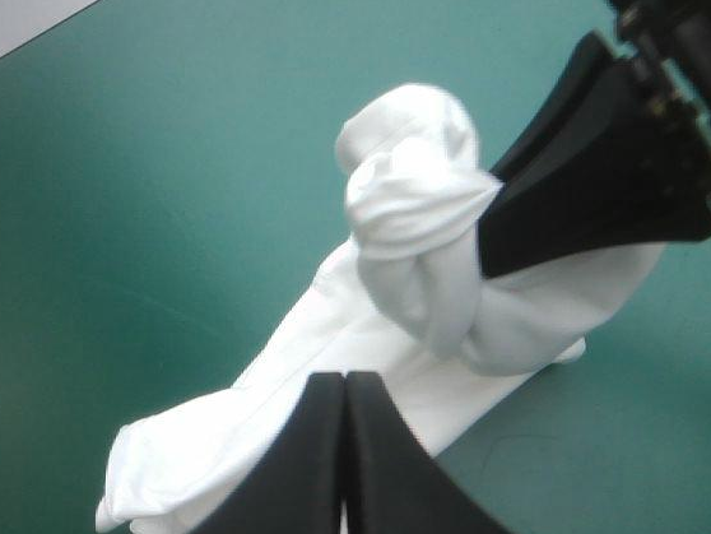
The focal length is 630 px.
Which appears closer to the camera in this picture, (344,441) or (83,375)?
(344,441)

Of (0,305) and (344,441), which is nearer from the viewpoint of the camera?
(344,441)

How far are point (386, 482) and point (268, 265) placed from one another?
0.370 meters

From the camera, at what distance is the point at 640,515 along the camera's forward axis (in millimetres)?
381

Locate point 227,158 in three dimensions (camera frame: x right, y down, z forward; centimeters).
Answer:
(-9.6, -8.2, 47.1)

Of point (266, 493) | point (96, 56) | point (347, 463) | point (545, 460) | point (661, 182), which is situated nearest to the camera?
point (266, 493)

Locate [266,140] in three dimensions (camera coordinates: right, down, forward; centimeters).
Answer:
(-6.7, -9.6, 47.3)

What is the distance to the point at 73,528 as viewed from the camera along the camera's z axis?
0.399 metres

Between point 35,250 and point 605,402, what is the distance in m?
0.405

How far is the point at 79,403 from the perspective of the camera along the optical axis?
1.387ft

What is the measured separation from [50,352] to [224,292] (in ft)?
0.412

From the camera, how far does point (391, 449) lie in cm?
8.8

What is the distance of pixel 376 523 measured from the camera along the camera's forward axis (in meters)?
0.071

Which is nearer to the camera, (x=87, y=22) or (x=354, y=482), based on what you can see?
(x=354, y=482)

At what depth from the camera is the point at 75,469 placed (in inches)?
16.15

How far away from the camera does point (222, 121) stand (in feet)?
1.576

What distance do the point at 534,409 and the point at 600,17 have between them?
0.987 feet

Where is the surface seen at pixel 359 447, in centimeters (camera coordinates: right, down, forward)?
(0.1, 2.5, 8.9)

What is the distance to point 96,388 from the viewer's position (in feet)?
1.394

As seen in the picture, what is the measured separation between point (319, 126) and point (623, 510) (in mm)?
324

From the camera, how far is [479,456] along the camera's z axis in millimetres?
396

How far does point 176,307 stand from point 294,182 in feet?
0.403

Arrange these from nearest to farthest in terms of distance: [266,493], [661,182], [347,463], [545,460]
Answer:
[266,493], [347,463], [661,182], [545,460]
